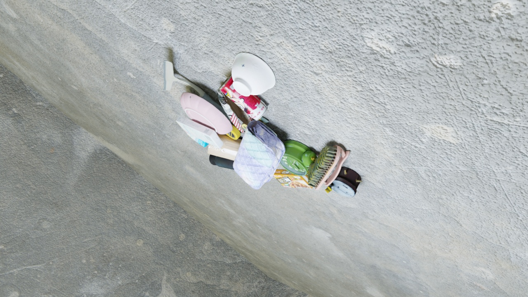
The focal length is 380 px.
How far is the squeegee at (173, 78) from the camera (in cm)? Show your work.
Edges: (163, 62), (226, 116)
True size ≈ 25.6 cm
Apparent size = √((226 - 163)² + (116 - 62)²) = 83 px
Distance from the camera = focal length × true size / apparent size = 380 × 25.6 / 83 = 117.2 cm
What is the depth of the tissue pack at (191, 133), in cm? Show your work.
Edges: (185, 119), (207, 146)
True size ≈ 12.6 cm
Apparent size = √((207 - 185)² + (146 - 119)²) = 35 px
Distance from the camera = focal length × true size / apparent size = 380 × 12.6 / 35 = 136.8 cm
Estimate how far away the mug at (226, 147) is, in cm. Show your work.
Edges: (208, 145), (237, 152)
True size ≈ 10.5 cm
Apparent size = √((237 - 208)² + (152 - 145)²) = 30 px
Distance from the camera = focal length × true size / apparent size = 380 × 10.5 / 30 = 133.0 cm
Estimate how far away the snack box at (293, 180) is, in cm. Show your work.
Edges: (274, 174), (312, 188)
True size ≈ 14.4 cm
Apparent size = √((312 - 274)² + (188 - 174)²) = 40 px
Distance from the camera = focal length × true size / apparent size = 380 × 14.4 / 40 = 136.8 cm
